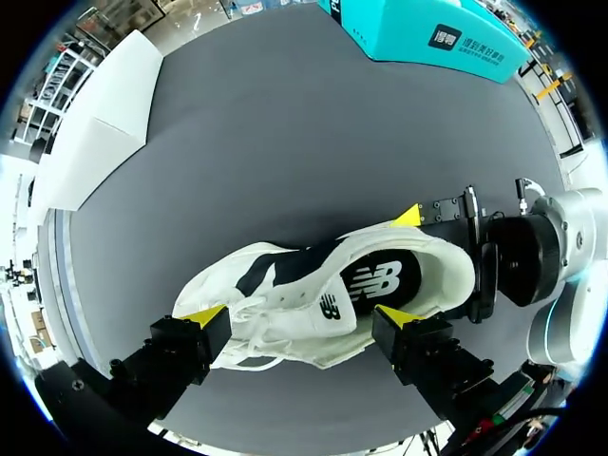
Find the depth of point (271, 297). Give it in mm. Answer: roughly 132 mm
What is the distance between the camera and point (258, 190) (mm)? Answer: roughly 226 mm
Find the distance between point (290, 101) and the camera. Give it in mm. Answer: roughly 225 mm
Which one's further back, point (133, 207) or point (417, 166)? Answer: point (133, 207)
Of point (141, 142) and point (321, 332), which one is farther from the camera? Answer: point (141, 142)
